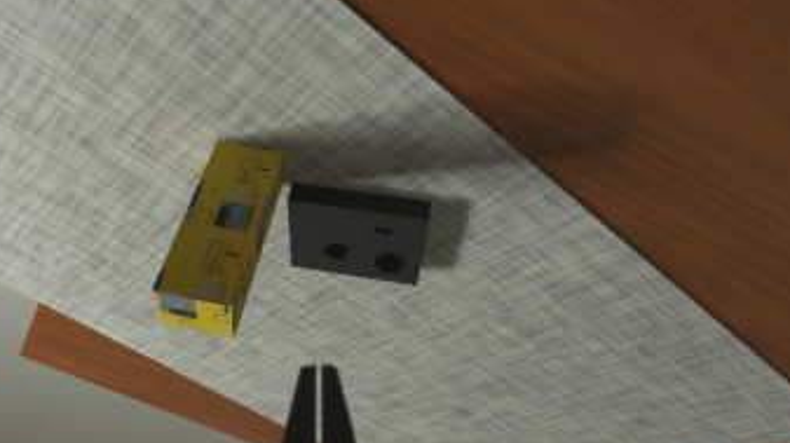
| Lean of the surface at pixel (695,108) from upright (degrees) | 90 |
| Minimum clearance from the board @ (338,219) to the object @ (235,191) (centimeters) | 0.6 |
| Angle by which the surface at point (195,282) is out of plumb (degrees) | 0 |
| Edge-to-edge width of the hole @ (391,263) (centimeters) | 2.2 |
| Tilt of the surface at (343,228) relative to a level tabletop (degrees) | 0 |
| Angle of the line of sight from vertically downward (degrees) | 50 |
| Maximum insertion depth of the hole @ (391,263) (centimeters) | 0.8 |
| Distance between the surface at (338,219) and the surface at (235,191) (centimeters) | 7.2 |
